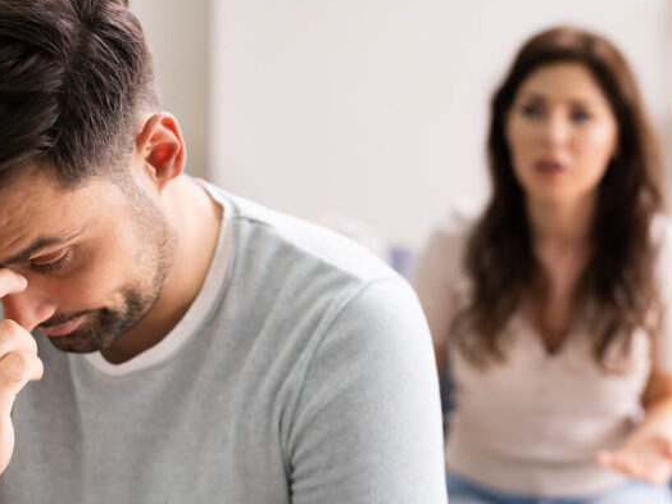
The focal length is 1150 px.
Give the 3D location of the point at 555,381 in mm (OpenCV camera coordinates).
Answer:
(354, 209, 1880)

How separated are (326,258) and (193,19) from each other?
2434 mm

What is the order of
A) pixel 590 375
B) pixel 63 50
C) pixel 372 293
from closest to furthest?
pixel 63 50 < pixel 372 293 < pixel 590 375

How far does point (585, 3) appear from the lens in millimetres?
3196

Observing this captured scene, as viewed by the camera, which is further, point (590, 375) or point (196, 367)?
point (590, 375)

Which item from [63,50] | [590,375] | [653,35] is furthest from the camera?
[653,35]

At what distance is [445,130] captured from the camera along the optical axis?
3257 millimetres

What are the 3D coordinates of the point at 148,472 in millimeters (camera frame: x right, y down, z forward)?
(-179, 210, 1088)

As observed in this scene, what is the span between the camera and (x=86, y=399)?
110 centimetres

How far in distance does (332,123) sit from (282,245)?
218 centimetres

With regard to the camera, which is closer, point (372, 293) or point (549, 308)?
point (372, 293)

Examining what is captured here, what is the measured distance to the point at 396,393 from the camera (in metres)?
1.03

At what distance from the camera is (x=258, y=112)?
10.6 ft

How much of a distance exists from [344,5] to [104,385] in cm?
229

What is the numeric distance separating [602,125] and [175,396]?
1097 millimetres

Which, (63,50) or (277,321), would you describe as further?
(277,321)

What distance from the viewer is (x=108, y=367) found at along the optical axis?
109 cm

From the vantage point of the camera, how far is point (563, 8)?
320cm

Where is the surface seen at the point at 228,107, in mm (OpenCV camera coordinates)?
(-301, -406, 3230)

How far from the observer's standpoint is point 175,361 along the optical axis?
3.54 ft

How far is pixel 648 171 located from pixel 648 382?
0.36 meters

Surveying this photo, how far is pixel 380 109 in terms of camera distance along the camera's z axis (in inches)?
128

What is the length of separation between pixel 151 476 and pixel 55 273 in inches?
9.4
